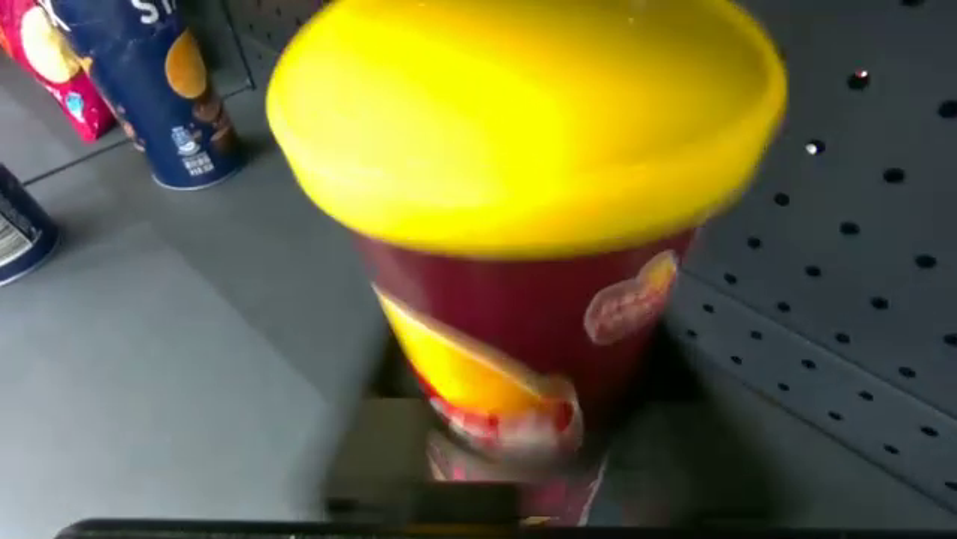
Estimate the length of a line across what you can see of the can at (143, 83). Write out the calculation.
Real span ≈ 6.2 cm
Endpoints: (111, 104), (198, 48)
Span in pixels = √((198 − 111)² + (104 − 48)²) = 103 px
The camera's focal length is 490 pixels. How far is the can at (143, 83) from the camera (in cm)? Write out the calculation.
Depth = focal length × real span / span in pixels = 490 × 6.2 / 103 = 29.5 cm
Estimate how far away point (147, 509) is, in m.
0.22
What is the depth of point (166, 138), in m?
0.32
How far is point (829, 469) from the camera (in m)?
0.24
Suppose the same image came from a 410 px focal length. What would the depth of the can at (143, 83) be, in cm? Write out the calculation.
Depth = focal length × real span / span in pixels = 410 × 6.2 / 103 = 24.7 cm
